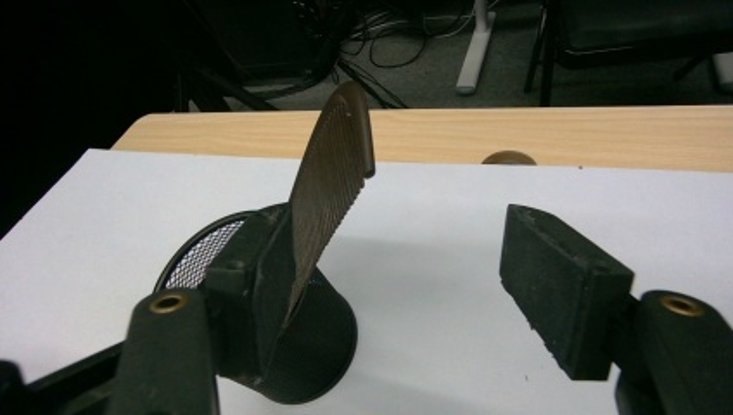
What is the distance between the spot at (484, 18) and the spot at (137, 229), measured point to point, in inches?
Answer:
Approximately 58.7 inches
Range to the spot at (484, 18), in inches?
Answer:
Approximately 57.5 inches
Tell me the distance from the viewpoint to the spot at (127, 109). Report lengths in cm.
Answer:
Approximately 134.1 centimeters
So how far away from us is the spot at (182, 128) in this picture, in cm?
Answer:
Approximately 52.4 centimeters
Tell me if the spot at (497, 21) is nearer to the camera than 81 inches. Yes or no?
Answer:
Yes
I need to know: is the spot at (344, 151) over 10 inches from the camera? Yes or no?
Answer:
No
